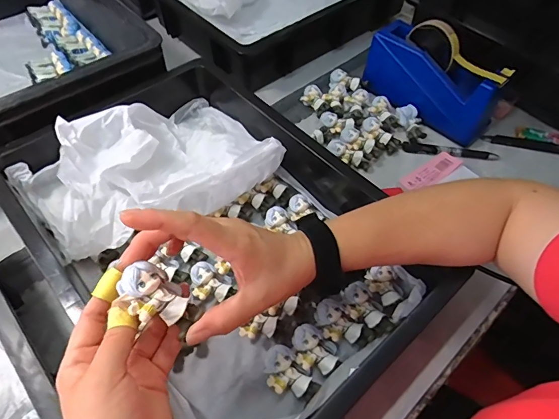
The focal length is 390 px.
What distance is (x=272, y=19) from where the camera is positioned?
2.366ft

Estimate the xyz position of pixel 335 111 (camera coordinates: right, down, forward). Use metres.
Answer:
(0.084, -0.147, 0.588)

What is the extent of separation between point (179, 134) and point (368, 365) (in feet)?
1.17

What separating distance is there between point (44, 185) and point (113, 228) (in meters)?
0.12

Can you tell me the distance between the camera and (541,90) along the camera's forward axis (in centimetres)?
49.9

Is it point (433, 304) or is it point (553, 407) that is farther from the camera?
point (433, 304)

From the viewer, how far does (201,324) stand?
0.898 feet

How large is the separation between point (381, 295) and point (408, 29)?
372 millimetres

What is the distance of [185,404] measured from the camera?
35.2 centimetres

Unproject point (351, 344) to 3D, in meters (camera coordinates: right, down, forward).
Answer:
(0.073, 0.137, 0.399)

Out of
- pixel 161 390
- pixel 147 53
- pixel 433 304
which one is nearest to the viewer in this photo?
pixel 161 390

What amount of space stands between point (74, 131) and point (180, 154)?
0.12 metres

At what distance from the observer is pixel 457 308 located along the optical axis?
435mm

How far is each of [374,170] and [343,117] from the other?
0.338ft

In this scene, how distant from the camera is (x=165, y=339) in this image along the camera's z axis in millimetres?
297

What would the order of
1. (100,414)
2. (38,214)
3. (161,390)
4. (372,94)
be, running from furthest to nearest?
(372,94), (38,214), (161,390), (100,414)

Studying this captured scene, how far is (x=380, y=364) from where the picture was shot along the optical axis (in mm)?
314

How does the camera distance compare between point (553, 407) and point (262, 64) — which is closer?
point (553, 407)

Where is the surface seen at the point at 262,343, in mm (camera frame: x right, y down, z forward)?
(-17, 139, 405)

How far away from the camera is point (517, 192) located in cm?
32.4

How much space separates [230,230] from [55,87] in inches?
13.36

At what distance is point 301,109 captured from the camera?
0.61 meters

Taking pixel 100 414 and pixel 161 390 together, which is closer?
pixel 100 414
